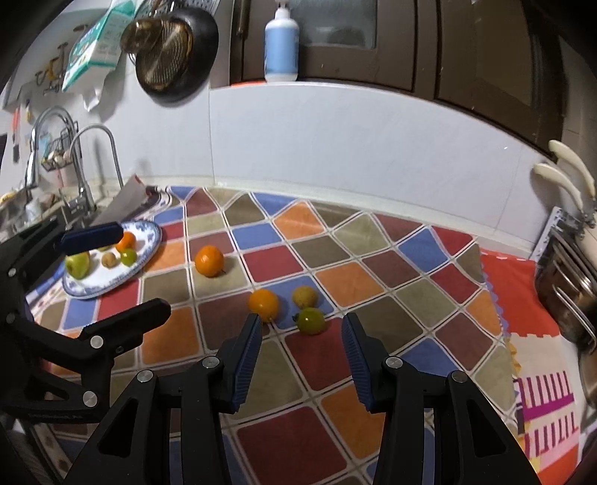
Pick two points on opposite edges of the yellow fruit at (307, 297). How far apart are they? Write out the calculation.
True span ≈ 2.8 cm
Opposite edges: (291, 297), (318, 297)
Span in the image = 318 - 291 = 27 px
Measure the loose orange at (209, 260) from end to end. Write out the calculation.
True span ≈ 4.2 cm
Opposite edges: (209, 244), (209, 277)
Span in the image = 277 - 244 = 33 px
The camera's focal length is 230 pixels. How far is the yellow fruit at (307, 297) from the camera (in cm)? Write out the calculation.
Distance = focal length × true span / span in the image = 230 × 2.8 / 27 = 23.9 cm
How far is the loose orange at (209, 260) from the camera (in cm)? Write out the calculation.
Distance = focal length × true span / span in the image = 230 × 4.2 / 33 = 29.3 cm
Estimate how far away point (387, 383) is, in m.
0.069
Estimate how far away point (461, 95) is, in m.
0.267
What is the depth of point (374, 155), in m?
0.338
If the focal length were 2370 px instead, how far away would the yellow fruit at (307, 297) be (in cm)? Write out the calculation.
Distance = focal length × true span / span in the image = 2370 × 2.8 / 27 = 245.8 cm
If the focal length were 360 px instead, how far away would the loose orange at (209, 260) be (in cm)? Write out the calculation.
Distance = focal length × true span / span in the image = 360 × 4.2 / 33 = 45.8 cm
